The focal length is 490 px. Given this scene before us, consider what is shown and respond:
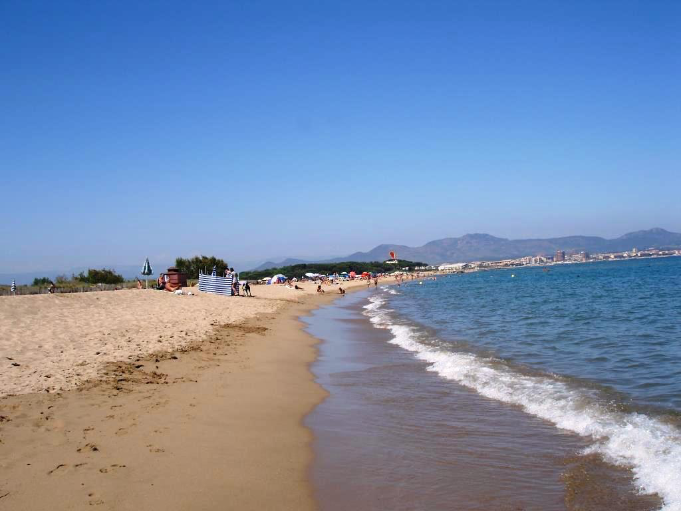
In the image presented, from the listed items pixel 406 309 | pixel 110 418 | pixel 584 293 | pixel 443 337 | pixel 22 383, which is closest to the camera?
pixel 110 418

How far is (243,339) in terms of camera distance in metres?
13.7

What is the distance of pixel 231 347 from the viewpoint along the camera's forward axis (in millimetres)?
12188

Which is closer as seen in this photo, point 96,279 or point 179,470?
point 179,470

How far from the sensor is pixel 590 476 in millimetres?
4863

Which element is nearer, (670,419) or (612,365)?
(670,419)

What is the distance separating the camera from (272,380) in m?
9.16

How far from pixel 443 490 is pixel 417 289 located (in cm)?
4640

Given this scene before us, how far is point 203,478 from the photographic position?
15.0ft

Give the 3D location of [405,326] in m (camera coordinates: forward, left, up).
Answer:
(18.50, -2.44, -2.66)

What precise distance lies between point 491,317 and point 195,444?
16610 millimetres

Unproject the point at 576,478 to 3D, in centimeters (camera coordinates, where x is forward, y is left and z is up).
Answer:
(481, -230, -218)

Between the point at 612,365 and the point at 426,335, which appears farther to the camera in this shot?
the point at 426,335

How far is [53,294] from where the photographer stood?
18.7m

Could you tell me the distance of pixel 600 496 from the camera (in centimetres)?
443

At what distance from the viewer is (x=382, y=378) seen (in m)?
9.59

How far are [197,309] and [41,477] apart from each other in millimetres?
15605

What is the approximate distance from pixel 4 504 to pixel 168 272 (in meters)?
26.8

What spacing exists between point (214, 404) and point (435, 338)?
9115mm

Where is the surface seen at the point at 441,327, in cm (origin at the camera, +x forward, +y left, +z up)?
(1744, -357, -256)

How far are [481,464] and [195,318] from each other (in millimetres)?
13232

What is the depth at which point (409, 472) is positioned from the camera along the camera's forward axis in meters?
4.99

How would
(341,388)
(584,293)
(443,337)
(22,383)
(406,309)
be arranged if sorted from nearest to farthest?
(22,383), (341,388), (443,337), (406,309), (584,293)
